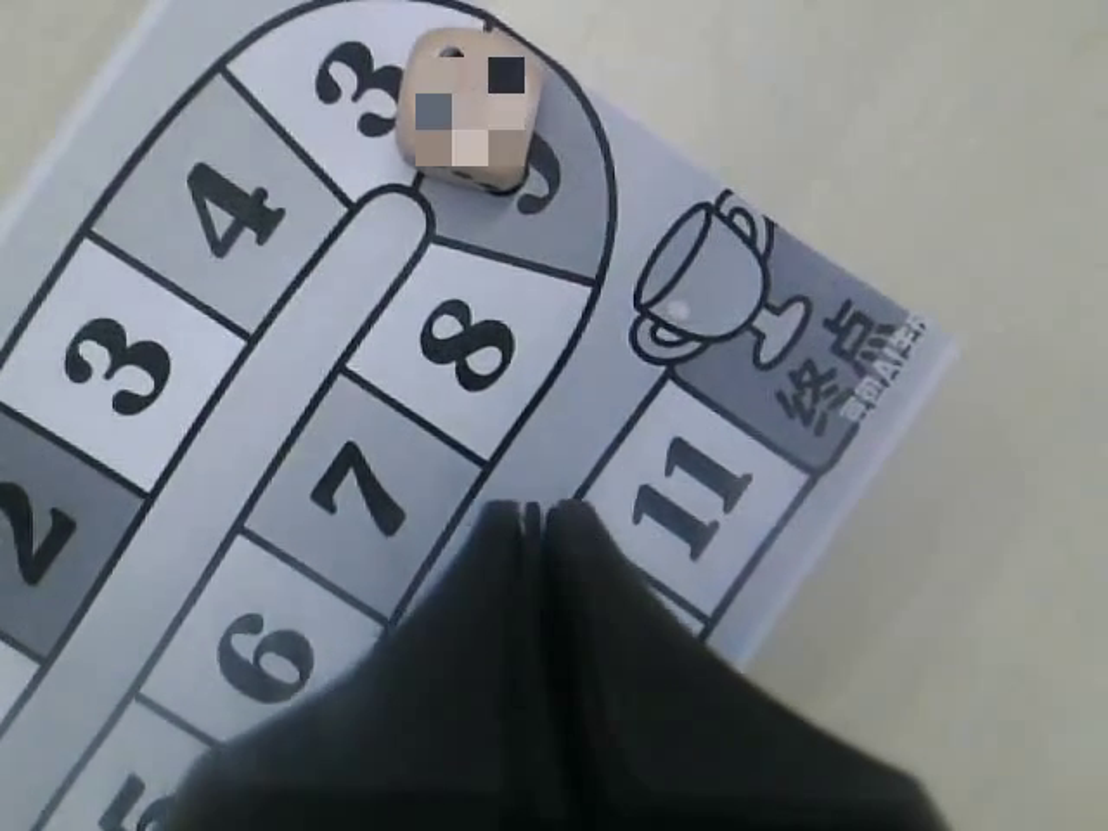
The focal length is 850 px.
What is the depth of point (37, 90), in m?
0.20
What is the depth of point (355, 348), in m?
0.21
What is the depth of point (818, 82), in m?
0.22
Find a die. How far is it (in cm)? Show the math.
Location: (463, 108)
Endpoints: (398, 93), (535, 117)
Size in pixels = √((535 − 398)² + (117 − 93)²) = 139 px
True size ≈ 3.0 cm
Depth = focal length × true size / size in pixels = 850 × 3.0 / 139 = 18.3 cm
